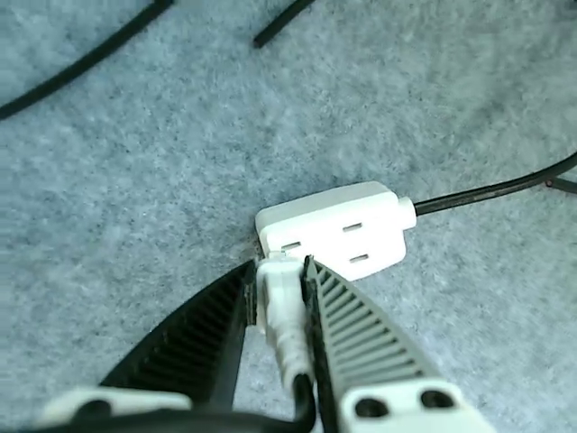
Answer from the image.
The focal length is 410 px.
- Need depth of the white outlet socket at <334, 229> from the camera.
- about 5.6 inches
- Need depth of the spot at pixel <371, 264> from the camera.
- about 5.9 inches
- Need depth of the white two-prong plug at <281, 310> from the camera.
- about 4.4 inches
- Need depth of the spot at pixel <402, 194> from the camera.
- about 6.4 inches
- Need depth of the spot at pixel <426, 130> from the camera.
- about 6.2 inches
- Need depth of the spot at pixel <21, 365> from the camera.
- about 5.7 inches
